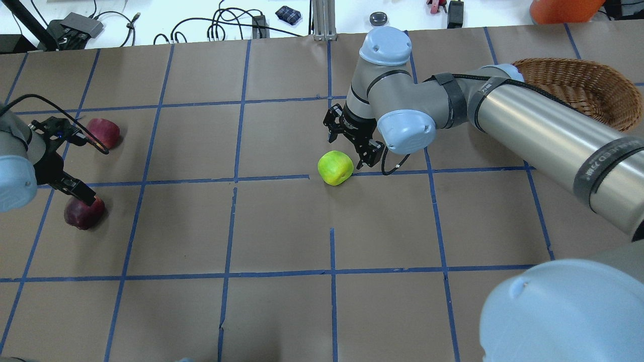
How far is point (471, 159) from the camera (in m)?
0.875
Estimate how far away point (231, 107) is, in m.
0.989
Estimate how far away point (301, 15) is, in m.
1.221
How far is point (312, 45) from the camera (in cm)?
105.9
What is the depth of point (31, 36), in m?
1.230
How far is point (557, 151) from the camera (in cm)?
36.7
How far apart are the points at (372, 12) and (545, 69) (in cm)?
57.7
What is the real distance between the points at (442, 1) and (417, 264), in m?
0.930
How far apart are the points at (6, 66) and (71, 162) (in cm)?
46.6
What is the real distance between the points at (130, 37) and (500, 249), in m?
1.332
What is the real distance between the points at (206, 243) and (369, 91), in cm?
53.1
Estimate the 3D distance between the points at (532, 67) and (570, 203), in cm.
36.8
